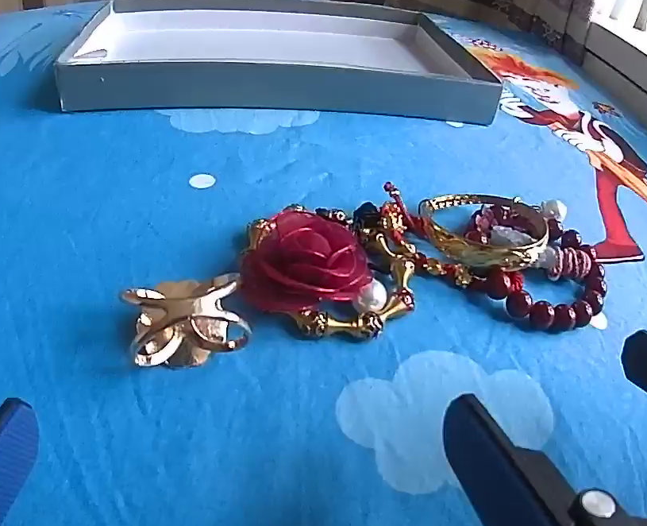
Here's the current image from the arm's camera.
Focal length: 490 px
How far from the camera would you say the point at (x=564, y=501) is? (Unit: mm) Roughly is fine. 72
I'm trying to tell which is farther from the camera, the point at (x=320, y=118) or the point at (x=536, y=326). point at (x=320, y=118)
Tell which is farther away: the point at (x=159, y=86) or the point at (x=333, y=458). point at (x=159, y=86)
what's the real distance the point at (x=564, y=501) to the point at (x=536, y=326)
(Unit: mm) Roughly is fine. 132
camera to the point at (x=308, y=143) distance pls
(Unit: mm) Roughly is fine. 273
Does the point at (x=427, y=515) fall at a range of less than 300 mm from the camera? Yes.
